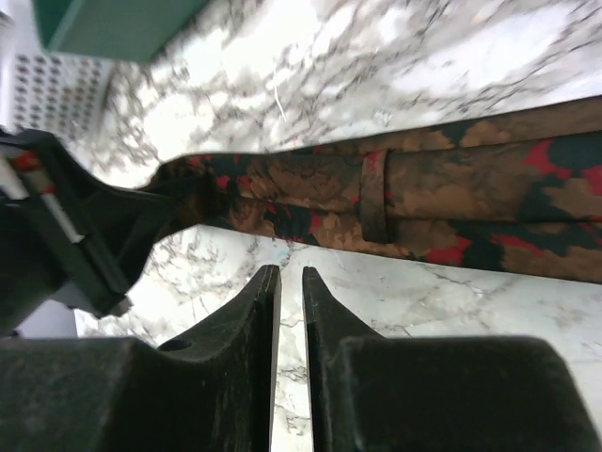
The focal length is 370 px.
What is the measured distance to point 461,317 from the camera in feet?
0.592

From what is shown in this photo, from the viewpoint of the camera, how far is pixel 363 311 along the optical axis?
219 millimetres

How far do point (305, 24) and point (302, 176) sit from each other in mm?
95

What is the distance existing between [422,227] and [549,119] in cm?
6.7

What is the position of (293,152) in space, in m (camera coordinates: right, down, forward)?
(-0.007, -0.050, 0.242)

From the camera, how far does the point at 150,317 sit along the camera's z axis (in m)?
0.417

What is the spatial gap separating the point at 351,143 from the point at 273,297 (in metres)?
0.113

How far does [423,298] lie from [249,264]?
141mm

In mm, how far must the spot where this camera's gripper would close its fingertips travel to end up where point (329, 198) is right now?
69

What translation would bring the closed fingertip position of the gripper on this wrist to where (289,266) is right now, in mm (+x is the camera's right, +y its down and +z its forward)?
(-4, 7, 108)

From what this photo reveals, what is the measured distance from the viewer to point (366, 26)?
197 millimetres

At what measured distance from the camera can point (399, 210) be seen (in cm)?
17.8

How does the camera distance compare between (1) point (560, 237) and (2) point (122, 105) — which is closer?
(1) point (560, 237)

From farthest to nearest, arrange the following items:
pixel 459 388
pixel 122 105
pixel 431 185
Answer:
pixel 122 105 > pixel 431 185 > pixel 459 388

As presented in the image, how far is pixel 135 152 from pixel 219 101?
0.157 m

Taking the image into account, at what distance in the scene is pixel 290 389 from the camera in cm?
27.2

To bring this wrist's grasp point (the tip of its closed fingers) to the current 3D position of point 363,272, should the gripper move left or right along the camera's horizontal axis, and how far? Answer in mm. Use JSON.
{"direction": "right", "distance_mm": 41}

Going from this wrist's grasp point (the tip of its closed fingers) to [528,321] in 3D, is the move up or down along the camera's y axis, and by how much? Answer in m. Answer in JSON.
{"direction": "down", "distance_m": 0.021}

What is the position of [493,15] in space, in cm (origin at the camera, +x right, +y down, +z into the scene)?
(8.1, -9.1, 15.6)

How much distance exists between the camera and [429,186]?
0.544 feet

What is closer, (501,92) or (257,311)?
(257,311)

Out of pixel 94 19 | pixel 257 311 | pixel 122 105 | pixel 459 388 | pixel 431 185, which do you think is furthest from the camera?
pixel 122 105

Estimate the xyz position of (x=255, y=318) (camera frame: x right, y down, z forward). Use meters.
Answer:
(-0.012, 0.022, 0.091)

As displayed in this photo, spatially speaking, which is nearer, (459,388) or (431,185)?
(459,388)

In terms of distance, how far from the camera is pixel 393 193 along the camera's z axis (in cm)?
17.7

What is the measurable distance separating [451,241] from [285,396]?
7.13 inches

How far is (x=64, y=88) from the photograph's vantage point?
37.4 centimetres
